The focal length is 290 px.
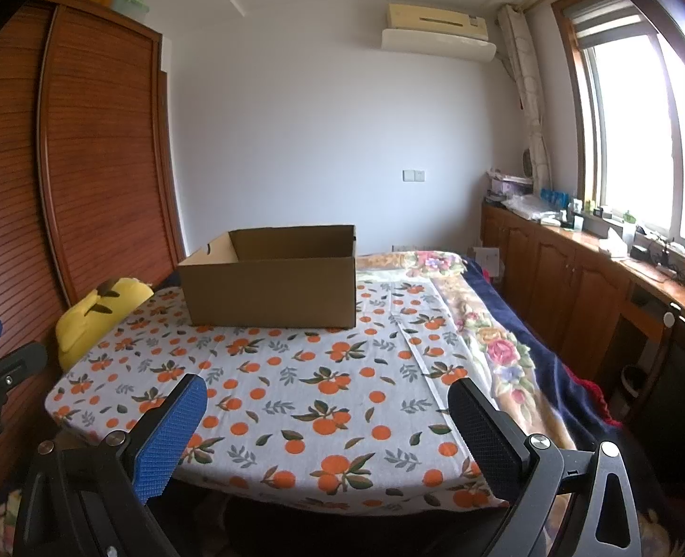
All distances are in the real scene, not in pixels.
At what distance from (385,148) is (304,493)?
218.7 centimetres

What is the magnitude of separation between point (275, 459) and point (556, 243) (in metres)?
1.613

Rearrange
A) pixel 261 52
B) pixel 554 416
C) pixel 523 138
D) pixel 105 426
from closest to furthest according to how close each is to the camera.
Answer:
pixel 105 426, pixel 554 416, pixel 261 52, pixel 523 138

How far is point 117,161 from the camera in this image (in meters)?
0.834

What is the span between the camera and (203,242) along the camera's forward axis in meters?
2.308

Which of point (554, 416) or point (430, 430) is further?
point (554, 416)

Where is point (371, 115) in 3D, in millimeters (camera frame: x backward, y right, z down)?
(-1926, 228, -1216)

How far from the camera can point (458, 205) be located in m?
2.172

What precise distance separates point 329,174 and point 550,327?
5.974 feet

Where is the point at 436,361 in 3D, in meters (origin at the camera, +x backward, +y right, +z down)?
(-0.386, 0.134, 0.116)

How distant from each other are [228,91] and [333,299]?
2214 millimetres

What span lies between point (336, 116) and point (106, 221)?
171.3 cm

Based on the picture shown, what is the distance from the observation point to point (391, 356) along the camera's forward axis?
1.320 ft

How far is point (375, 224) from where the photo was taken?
2.254 m

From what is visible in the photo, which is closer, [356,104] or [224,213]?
[356,104]

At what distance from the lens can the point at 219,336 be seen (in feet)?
1.502

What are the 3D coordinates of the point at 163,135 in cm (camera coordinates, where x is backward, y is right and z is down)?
(-111.5, -87.3, -72.6)

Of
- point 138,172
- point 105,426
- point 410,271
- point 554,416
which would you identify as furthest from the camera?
point 410,271

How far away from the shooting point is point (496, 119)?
1.874 meters

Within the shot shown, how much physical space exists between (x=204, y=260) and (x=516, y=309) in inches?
73.75

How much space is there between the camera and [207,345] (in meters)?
0.431

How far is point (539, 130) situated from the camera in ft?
4.995

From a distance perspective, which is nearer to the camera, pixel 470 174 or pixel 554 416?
pixel 554 416
